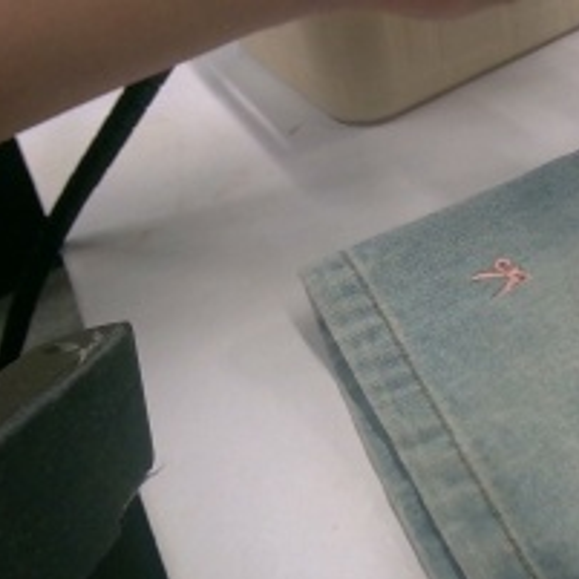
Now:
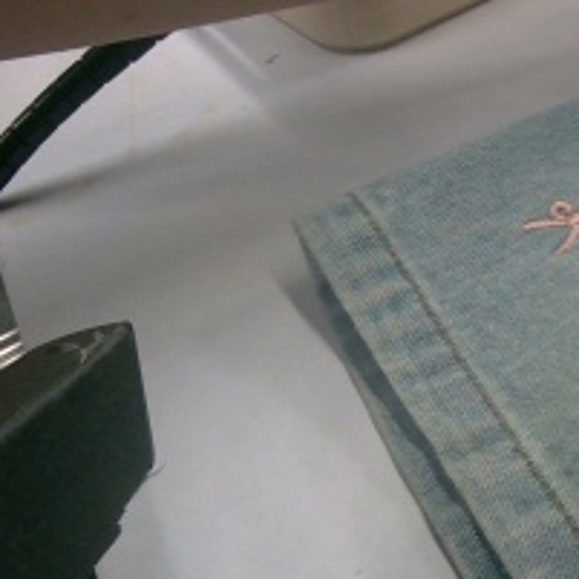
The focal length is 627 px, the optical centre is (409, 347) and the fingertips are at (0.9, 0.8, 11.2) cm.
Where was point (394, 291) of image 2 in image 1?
[371, 325]
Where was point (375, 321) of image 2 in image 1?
[357, 348]
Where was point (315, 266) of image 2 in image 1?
[315, 306]
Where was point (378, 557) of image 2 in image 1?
[349, 517]
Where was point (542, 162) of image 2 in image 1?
[491, 227]
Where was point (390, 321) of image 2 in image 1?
[367, 348]
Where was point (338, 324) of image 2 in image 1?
[331, 350]
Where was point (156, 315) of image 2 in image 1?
[193, 337]
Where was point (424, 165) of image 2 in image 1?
[399, 230]
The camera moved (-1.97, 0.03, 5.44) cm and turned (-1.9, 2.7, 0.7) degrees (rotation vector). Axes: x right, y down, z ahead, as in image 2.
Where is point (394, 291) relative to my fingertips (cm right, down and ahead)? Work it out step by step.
Match in image 1: (371, 325)
Lens distortion: small
Corrected for the turn = (371, 325) rotated by (1.9, -2.7, -0.7) degrees = (341, 305)
Disparity in x = 341 - 394 = -53 px
Pixels from centre = 341 - 409 = -68 px
Depth = (focal length · move right - pixels from centre · move ahead) / disparity = (627 · (-1.97) - (-68) · 5.44) / (-53) = (-1235.19 - (-369.92)) / (-53) = -865.27 / (-53) = 16.3 cm
Right of the camera = (x - centre x) · depth / focal length = (394 - 409) · 16.3 / 627 = -0.4 cm
Down from the camera = (y - centre y) · depth / focal length = (291 - 347) · 16.3 / 627 = -1.5 cm
Offset = (right, down, depth) - fingertips = (-0.4, -1.5, 16.3) - (0.9, 0.8, 11.2) = (-1.3, -2.3, 5.1) cm
Between the fingers? no
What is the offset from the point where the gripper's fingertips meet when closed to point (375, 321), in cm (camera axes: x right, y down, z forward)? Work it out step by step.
Match in image 1: (357, 348)
Lens distortion: small
Corrected for the turn = (357, 348) rotated by (1.9, -2.7, -0.7) degrees = (327, 328)
Disparity in x = 327 - 375 = -48 px
Pixels from centre = 327 - 409 = -82 px
Depth = (focal length · move right - pixels from centre · move ahead) / disparity = (627 · (-1.97) - (-82) · 5.44) / (-48) = (-1235.19 - (-446.08)) / (-48) = -789.11 / (-48) = 16.4 cm
Right of the camera = (x - centre x) · depth / focal length = (375 - 409) · 16.4 / 627 = -0.9 cm
Down from the camera = (y - centre y) · depth / focal length = (321 - 347) · 16.4 / 627 = -0.7 cm
Offset = (right, down, depth) - fingertips = (-0.9, -0.7, 16.4) - (0.9, 0.8, 11.2) = (-1.8, -1.5, 5.2) cm
Between the fingers? no
